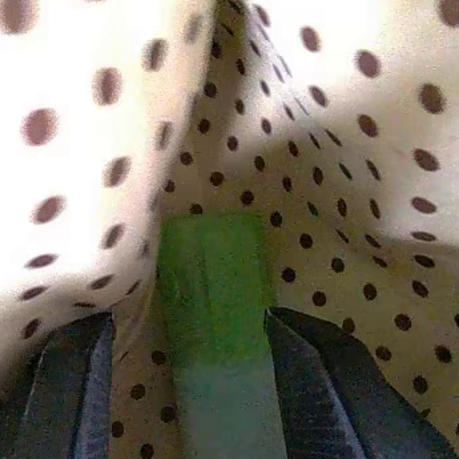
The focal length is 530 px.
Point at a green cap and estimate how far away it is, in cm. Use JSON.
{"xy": [212, 270], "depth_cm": 11.9}
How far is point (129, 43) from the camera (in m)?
0.067
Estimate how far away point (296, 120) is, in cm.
10.3
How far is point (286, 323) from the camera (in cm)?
8.7
